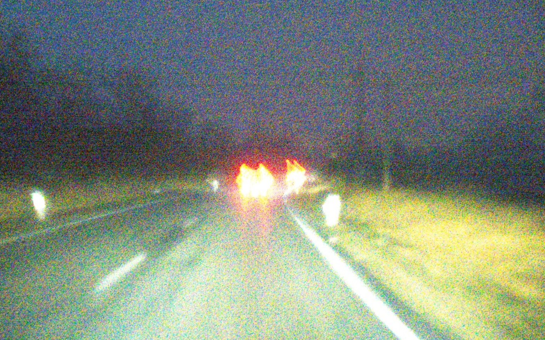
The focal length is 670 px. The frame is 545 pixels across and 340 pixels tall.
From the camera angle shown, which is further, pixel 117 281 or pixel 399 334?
pixel 117 281

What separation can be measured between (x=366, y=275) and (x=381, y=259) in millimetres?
2181

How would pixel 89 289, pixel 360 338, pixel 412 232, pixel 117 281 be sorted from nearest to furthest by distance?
pixel 360 338 → pixel 89 289 → pixel 117 281 → pixel 412 232

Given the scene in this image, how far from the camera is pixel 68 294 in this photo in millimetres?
8767

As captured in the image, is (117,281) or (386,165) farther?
(386,165)

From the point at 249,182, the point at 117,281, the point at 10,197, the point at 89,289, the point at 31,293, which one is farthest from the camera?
the point at 249,182

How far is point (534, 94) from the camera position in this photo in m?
32.7

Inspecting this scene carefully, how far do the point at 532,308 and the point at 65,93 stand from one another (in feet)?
142

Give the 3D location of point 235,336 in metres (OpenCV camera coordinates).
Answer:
(-0.36, 1.56, 6.56)

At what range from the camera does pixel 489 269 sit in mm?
11392

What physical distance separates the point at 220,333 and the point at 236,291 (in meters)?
2.39

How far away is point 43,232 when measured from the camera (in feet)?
59.7

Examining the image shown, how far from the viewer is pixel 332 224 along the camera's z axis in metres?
21.8

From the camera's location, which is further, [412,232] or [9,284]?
[412,232]

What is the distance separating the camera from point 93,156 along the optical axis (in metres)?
42.5

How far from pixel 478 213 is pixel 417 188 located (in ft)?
39.2

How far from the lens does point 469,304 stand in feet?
26.3

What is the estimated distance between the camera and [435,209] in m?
21.7

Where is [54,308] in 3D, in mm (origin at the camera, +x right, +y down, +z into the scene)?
(-2515, 1523, 7703)

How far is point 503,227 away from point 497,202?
6.01 metres

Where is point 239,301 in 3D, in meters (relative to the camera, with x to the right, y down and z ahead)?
(-0.40, 1.56, 8.36)

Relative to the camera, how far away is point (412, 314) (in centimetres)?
774

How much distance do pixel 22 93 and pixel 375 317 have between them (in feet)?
103
